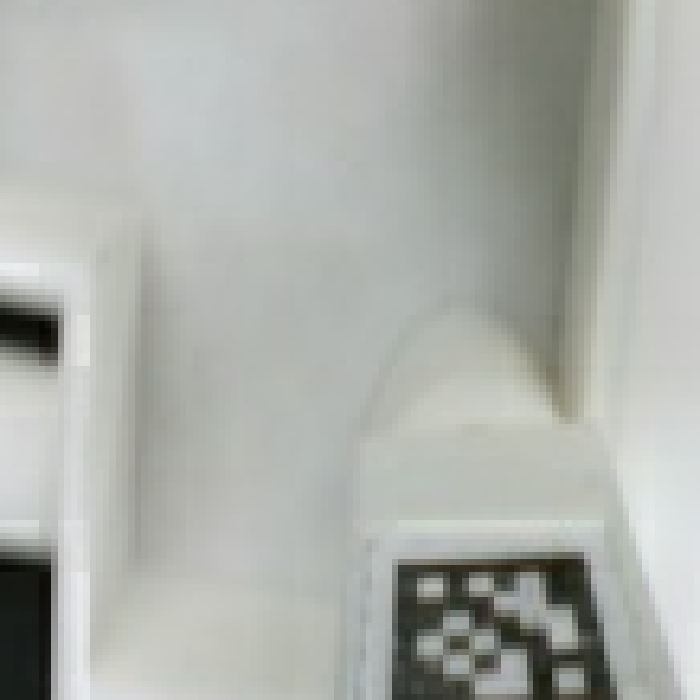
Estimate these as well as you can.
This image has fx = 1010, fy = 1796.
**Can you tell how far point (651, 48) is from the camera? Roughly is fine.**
About 12 cm from the camera.

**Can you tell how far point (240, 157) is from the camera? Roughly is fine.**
About 16 cm from the camera.

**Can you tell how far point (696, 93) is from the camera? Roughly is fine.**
About 12 cm from the camera.

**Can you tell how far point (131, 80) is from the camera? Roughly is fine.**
About 16 cm from the camera.

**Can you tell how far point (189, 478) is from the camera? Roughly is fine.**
About 16 cm from the camera.

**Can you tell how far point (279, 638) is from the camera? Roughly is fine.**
About 15 cm from the camera.

